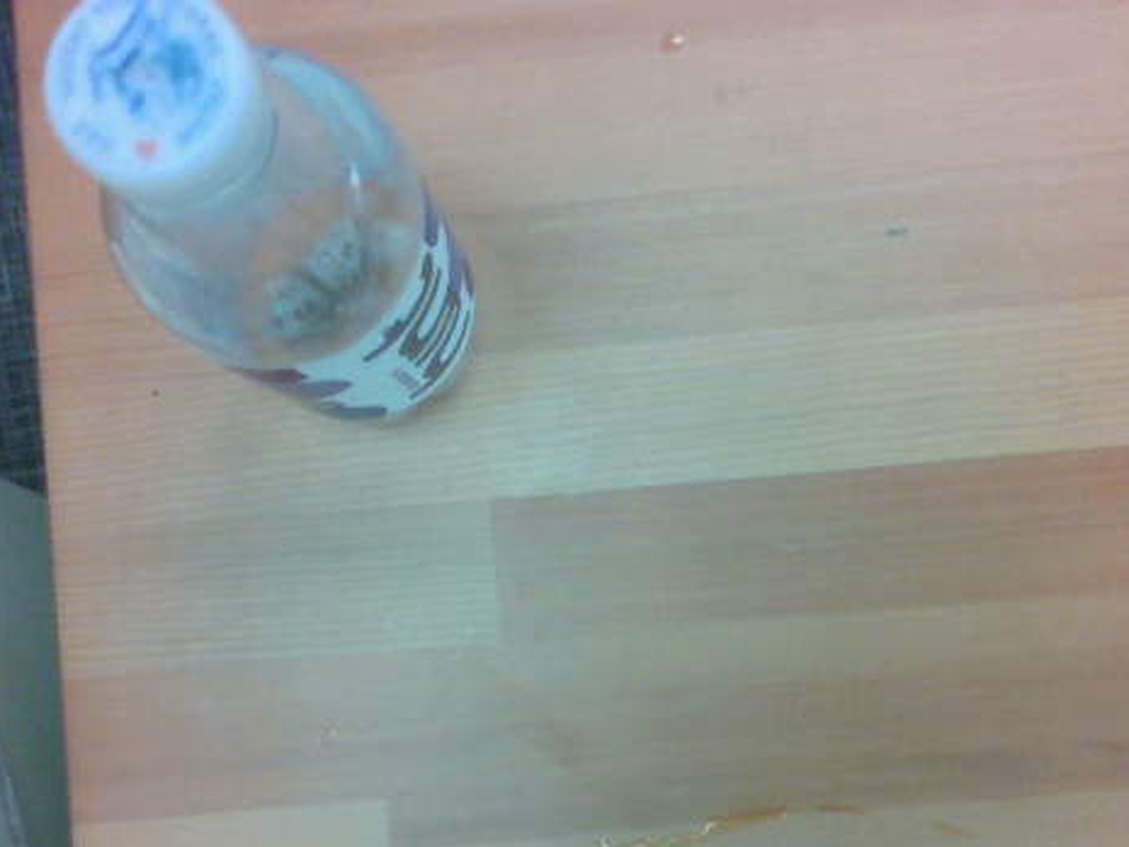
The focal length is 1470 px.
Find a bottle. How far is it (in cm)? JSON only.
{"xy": [285, 219], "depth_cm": 28.6}
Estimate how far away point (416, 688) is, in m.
0.443
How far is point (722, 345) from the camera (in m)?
0.445
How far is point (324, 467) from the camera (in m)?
0.446
